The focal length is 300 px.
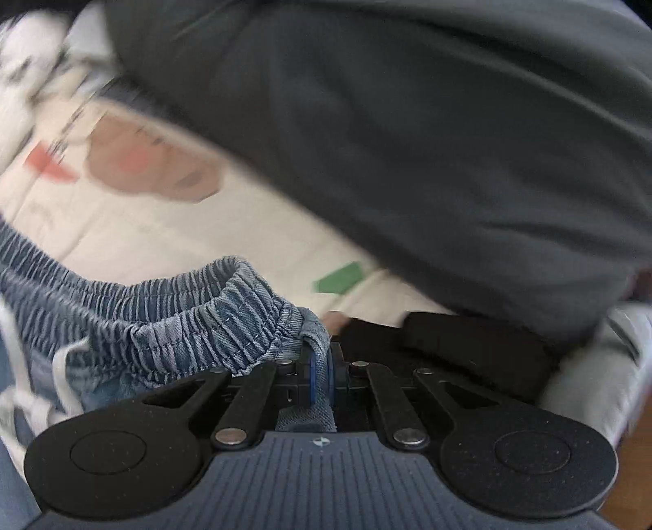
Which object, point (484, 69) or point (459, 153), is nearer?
point (484, 69)

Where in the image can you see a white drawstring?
[61,367]

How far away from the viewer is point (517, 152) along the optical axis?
16.7 cm

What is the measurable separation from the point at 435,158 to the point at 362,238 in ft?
0.363

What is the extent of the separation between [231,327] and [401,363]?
15.8 cm

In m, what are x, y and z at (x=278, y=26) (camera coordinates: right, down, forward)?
(-0.041, -0.217, 0.196)

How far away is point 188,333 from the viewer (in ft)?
0.468

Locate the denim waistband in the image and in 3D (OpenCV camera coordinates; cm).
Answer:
(183, 322), at (-7.3, 2.5, 14.3)

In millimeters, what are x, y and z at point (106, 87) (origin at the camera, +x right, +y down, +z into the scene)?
(-344, -297, 313)

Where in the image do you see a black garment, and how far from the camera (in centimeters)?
(448, 347), 23.2 centimeters

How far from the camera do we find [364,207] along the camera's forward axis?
0.857 ft

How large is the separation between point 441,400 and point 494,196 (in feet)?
0.590

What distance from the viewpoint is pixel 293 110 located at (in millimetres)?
240

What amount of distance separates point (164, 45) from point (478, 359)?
460mm

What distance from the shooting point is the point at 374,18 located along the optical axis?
0.158m

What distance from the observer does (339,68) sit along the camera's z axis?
0.198m

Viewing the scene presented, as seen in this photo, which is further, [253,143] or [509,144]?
[253,143]

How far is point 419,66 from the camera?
0.548 feet

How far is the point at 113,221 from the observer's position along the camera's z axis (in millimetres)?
264

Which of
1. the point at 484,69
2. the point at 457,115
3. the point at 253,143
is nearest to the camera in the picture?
the point at 484,69
